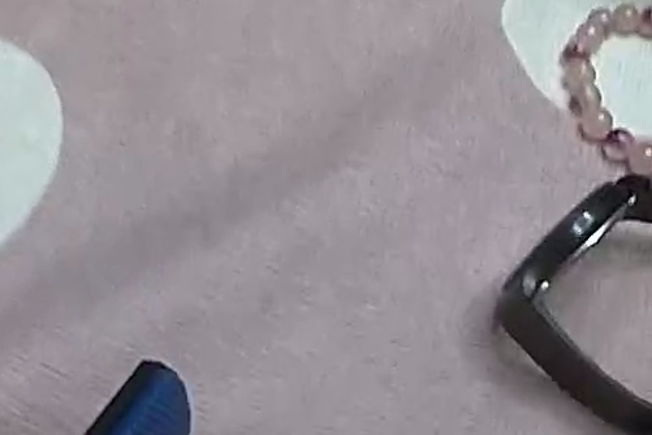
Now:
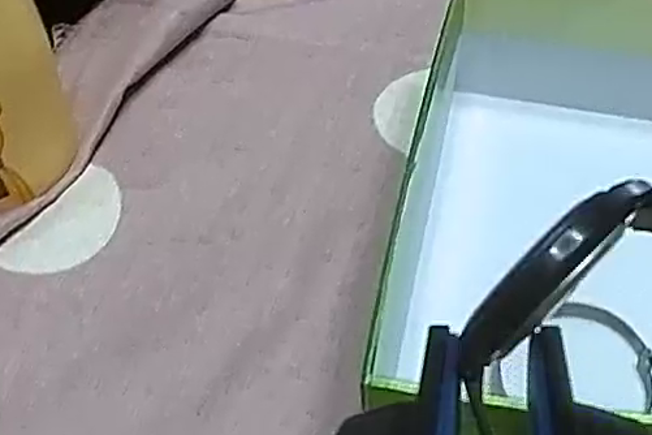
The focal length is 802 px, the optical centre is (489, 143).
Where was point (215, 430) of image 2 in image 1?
out of view
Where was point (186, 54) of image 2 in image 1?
out of view
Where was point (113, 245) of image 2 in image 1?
out of view
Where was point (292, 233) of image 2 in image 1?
out of view
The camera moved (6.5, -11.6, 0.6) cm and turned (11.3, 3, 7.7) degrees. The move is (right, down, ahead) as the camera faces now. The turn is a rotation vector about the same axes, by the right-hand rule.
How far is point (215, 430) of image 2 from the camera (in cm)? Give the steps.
Match in image 1: out of view, so can't triangulate
Depth by eye ~ 24.7 cm
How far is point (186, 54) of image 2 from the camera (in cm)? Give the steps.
Match in image 1: out of view, so can't triangulate
Depth by eye ~ 38.9 cm
